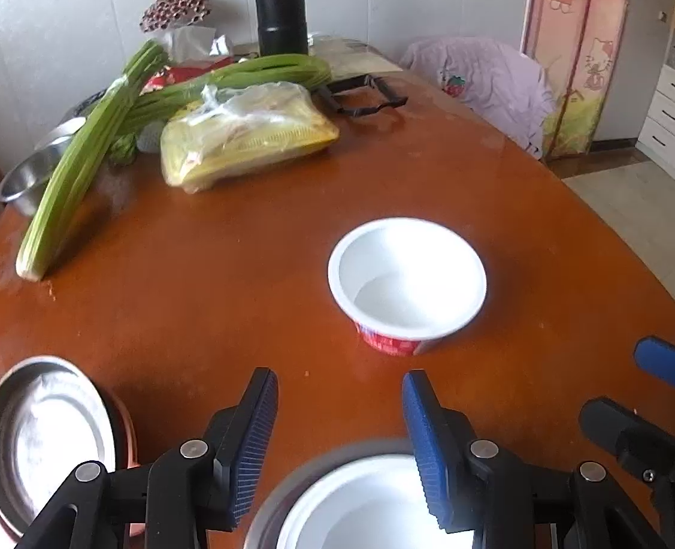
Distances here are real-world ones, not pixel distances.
The distance from the spot at column 396, row 376 to the spot at column 605, row 251 is 28.6 centimeters.
The z-distance from the camera to the spot at column 605, row 251 is 33.3 centimeters.
The range from the camera to the spot at column 178, row 358 is 26.8 centimeters.
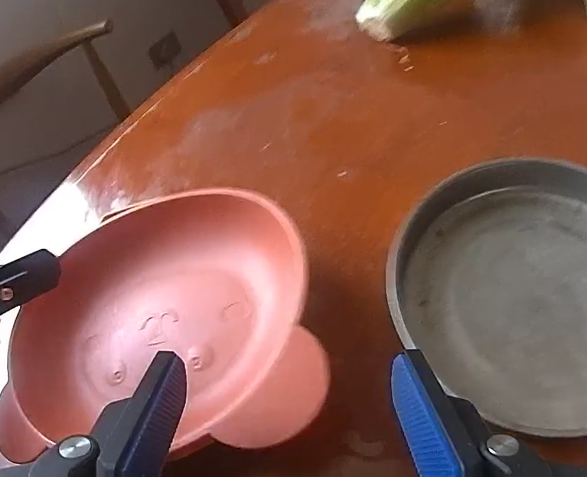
The distance from the spot at column 430, row 93 to the spot at column 388, row 404 is 21.7 centimeters.
The z-distance from the camera to the spot at column 13, row 419 is 15.8 centimeters.
The range from the camera to the spot at column 287, row 126 is 29.8 centimeters.
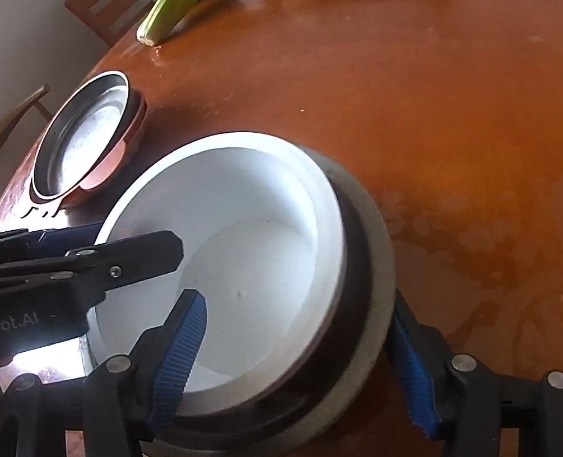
The distance from the spot at column 29, row 161 to the spot at column 474, row 293 is 54.6 centimeters.
The z-distance from the camera to the spot at column 147, row 363 is 7.9 centimeters.
The range from the camera to the spot at column 65, row 90 is 106.3 centimeters.
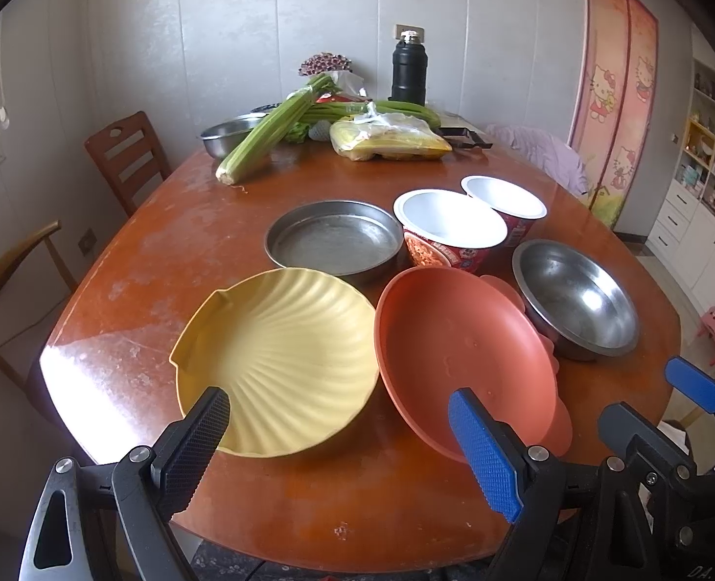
The distance from the spot at column 166, row 423 to the spot at column 188, row 484 is 13.9 centimeters.
The z-distance from the camera to the spot at column 354, row 85 is 71.0 centimeters.
The range from the camera to the spot at column 371, row 432 is 17.4 centimeters.
